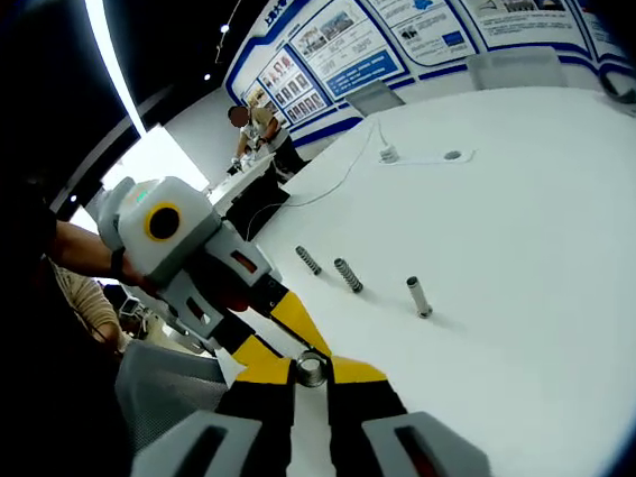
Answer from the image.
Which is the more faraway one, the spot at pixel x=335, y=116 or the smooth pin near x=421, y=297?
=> The spot at pixel x=335, y=116 is more distant.
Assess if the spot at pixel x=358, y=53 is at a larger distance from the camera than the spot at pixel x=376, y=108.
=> yes
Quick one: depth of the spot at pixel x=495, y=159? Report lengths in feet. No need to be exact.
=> Roughly 1 foot from the viewpoint.
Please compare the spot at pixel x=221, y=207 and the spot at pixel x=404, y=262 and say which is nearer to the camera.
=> The spot at pixel x=404, y=262 is closest.
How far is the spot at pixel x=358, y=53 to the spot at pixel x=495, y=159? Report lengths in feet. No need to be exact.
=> Somewhere around 8 feet.
